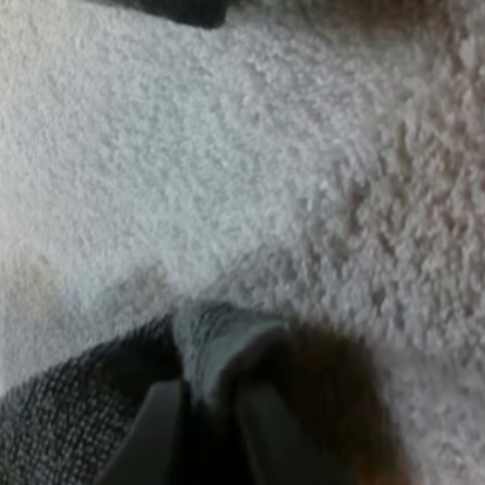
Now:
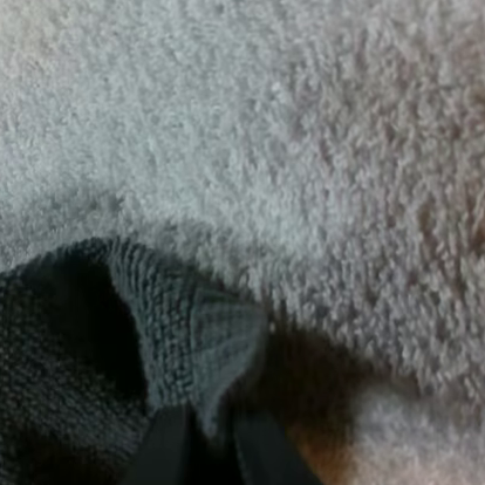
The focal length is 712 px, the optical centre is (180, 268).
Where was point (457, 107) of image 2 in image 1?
out of view
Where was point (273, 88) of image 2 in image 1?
[321, 187]
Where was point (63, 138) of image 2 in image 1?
[133, 248]
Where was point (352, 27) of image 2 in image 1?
[388, 123]
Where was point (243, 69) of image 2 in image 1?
[288, 172]
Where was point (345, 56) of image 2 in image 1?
[386, 152]
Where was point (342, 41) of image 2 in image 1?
[381, 137]
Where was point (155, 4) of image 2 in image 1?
[195, 119]
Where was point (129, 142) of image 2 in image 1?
[193, 247]
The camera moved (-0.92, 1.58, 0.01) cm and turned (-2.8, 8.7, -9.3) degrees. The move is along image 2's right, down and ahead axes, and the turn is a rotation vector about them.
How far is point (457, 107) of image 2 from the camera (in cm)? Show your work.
Same point in image 1: out of view, so can't triangulate
Estimated depth ≈ 11.6 cm
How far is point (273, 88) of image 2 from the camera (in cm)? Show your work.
Same point in image 1: (321, 187)
Lens distortion: small
Corrected for the turn = (321, 187) rotated by (2.8, -8.7, 9.3) degrees = (226, 168)
Disparity in y = 168 − 88 = 80 px
Pixels from centre = 168 − 268 = -100 px
Depth = (focal length × move down − pixels from centre × move ahead) / disparity = (712 × 1.58 − (-100) × 0.01) / 80 = (1124.96 − (-1)) / 80 = 1125.96 / 80 = 14.1 cm
